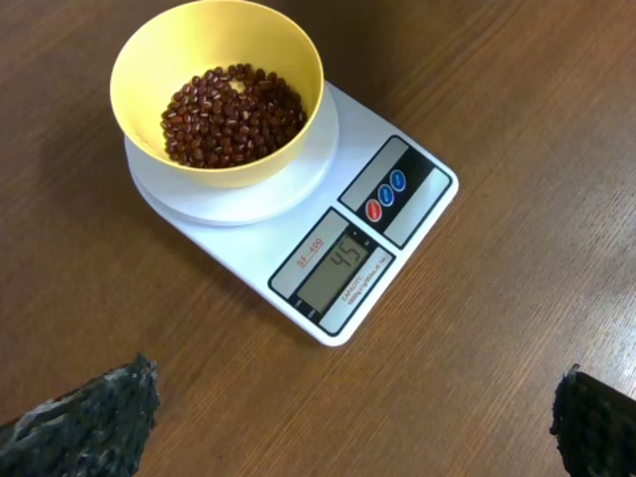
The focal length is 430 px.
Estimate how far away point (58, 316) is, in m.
0.280
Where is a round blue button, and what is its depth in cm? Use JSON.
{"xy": [398, 179], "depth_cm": 30.5}
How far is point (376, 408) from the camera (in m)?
0.273
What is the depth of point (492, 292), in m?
0.303
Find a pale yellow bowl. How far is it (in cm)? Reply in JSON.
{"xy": [210, 33], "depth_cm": 27.8}
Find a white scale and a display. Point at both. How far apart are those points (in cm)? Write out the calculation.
White scale: pixel (316, 232), depth ≈ 28.6 cm
Display: pixel (342, 263), depth ≈ 28.4 cm
Gap in the image plane ≈ 2.7 cm
Depth gap = 28.6 - 28.4 = 0.2 cm
Distance = sqrt(gap in the image plane^2 + depth gap^2) = sqrt(2.7^2 + 0.2^2) = 2.7 cm
